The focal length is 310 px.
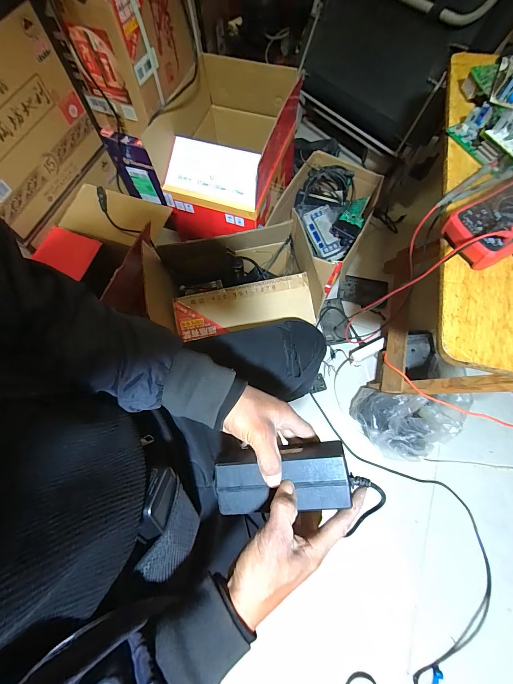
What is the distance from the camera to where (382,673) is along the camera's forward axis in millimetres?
674

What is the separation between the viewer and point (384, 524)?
80.1 centimetres

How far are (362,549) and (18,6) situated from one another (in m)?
1.381

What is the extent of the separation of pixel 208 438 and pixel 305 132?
1404mm

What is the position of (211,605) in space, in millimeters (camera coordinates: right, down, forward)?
(-42, 244, 286)

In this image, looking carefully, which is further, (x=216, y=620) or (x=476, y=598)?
(x=476, y=598)

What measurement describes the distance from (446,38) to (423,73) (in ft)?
0.258

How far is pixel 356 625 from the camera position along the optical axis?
2.391 ft

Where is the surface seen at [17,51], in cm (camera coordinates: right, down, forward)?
(-47.0, -57.0, 60.7)

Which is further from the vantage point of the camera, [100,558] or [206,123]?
[206,123]

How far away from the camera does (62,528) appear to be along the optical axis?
0.215 metres

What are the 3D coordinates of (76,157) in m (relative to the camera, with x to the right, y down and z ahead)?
(-0.477, -0.488, 0.818)

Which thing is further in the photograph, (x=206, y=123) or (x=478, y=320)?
(x=206, y=123)

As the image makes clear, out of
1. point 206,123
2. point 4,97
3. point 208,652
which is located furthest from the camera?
point 206,123

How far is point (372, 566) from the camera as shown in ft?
2.522

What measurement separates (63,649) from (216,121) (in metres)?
1.220

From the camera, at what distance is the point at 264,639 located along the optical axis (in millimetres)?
750

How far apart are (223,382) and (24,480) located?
0.602 feet

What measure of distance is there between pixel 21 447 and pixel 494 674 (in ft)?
3.442

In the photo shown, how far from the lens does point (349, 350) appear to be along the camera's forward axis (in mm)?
947

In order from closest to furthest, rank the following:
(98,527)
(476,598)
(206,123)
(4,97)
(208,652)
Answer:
(98,527) → (208,652) → (4,97) → (476,598) → (206,123)

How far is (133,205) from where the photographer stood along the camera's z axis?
80.8 centimetres

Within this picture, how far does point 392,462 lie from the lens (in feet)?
2.730
